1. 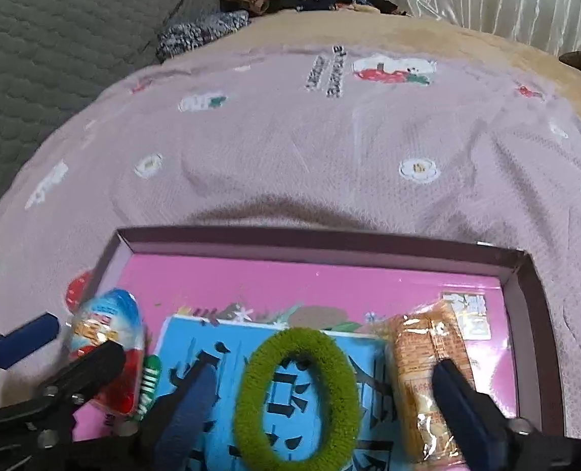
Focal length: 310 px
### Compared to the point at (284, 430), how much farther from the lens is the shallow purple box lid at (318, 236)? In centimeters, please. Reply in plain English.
In this image, the shallow purple box lid at (318, 236) is behind the point at (284, 430) by roughly 5.5 cm.

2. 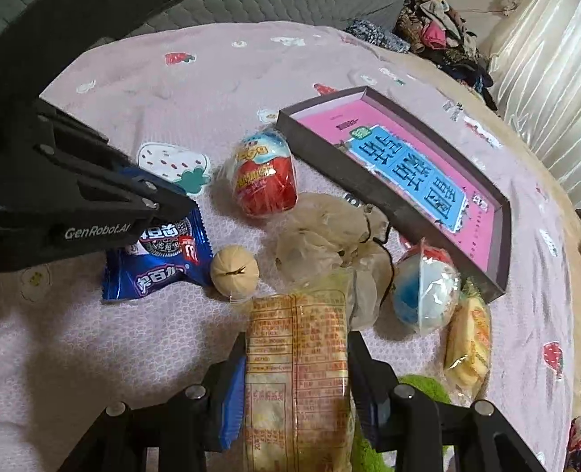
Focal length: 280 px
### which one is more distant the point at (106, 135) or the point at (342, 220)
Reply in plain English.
Of the point at (106, 135) and the point at (342, 220), the one sitting further away is the point at (106, 135).

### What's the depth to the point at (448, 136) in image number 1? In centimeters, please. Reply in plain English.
The z-distance from the camera to the point at (448, 136) in image number 1 is 28.2 cm.

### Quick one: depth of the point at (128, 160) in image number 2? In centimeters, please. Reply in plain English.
The distance between the camera and the point at (128, 160) in image number 2 comes out to 13.0 cm.

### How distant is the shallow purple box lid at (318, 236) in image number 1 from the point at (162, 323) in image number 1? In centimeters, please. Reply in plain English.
The segment joining the point at (162, 323) in image number 1 and the shallow purple box lid at (318, 236) in image number 1 has a length of 12.1 cm.

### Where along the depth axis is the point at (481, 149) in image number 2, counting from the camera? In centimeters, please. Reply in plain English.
Measured from the camera, the point at (481, 149) in image number 2 is 48.9 cm away.

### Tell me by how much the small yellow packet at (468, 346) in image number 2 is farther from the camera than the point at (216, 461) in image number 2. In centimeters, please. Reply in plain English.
The additional distance from the camera to the small yellow packet at (468, 346) in image number 2, beyond the point at (216, 461) in image number 2, is 5.7 cm.

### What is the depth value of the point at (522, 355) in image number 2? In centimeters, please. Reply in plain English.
Measured from the camera, the point at (522, 355) in image number 2 is 20.0 cm away.

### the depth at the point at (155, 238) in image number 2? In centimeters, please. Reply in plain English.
The range from the camera to the point at (155, 238) in image number 2 is 15.0 cm.

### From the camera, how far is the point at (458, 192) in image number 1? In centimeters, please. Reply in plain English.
The z-distance from the camera to the point at (458, 192) in image number 1 is 22.7 cm.

